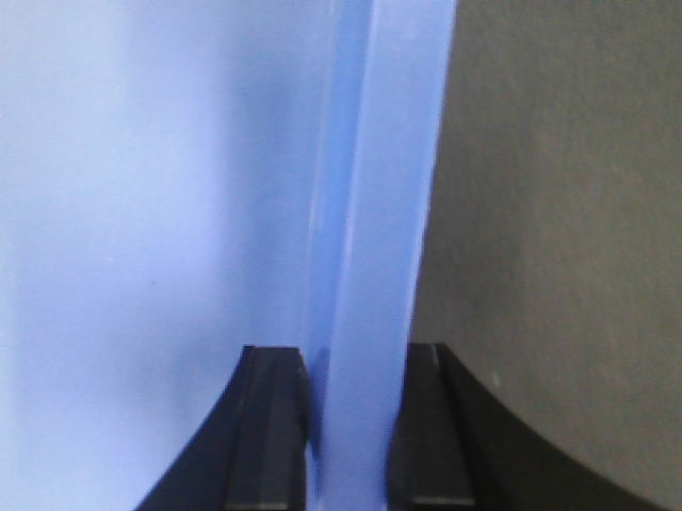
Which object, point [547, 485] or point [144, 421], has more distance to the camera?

The farther one is point [144, 421].

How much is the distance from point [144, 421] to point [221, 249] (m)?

Straight line: 0.060 metres.

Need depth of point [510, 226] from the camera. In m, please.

Point [510, 226] sits about 0.243 metres away.

